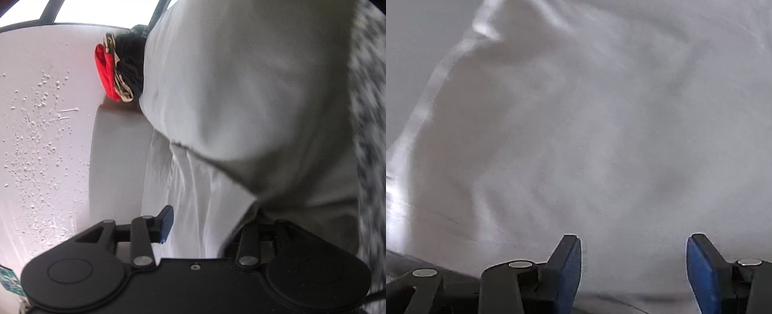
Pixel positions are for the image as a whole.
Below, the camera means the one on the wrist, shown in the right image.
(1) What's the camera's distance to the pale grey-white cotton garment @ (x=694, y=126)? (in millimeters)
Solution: approximately 234 millimeters
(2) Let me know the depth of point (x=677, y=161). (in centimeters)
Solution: approximately 21.9 centimeters
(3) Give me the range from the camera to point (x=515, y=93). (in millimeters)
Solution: approximately 256 millimeters
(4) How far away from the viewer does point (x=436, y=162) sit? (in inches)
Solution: approximately 8.6 inches
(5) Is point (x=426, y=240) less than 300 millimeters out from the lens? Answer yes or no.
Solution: yes
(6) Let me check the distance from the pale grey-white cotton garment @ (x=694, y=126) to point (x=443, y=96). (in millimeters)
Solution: approximately 145 millimeters
